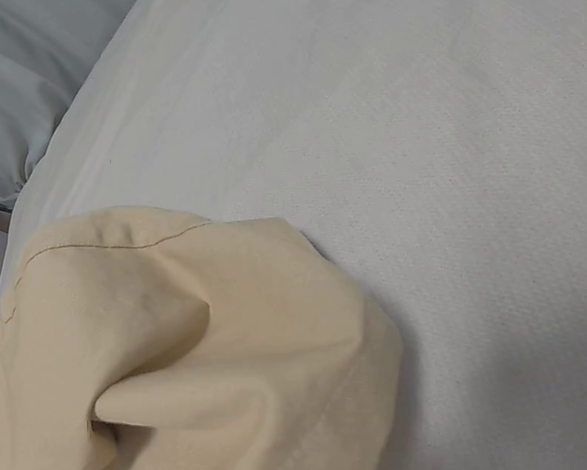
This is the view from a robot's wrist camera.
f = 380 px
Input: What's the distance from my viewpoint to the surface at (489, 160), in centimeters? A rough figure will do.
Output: 15
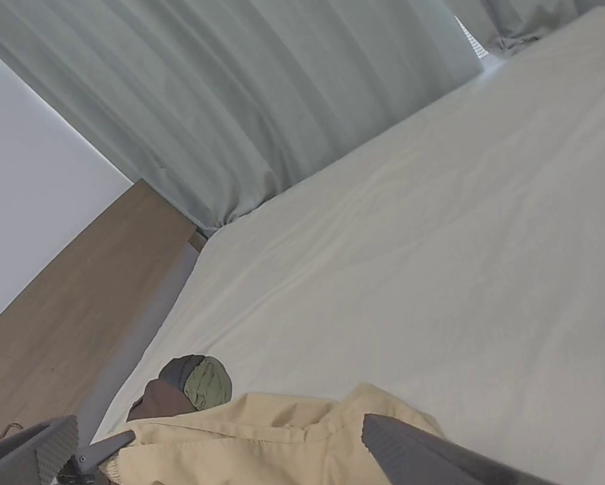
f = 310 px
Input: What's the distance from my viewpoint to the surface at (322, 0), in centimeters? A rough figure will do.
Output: 90
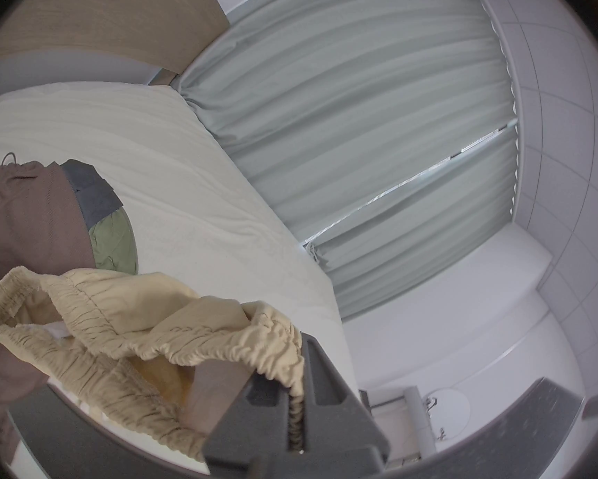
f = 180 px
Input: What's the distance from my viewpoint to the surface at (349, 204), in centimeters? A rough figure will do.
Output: 130
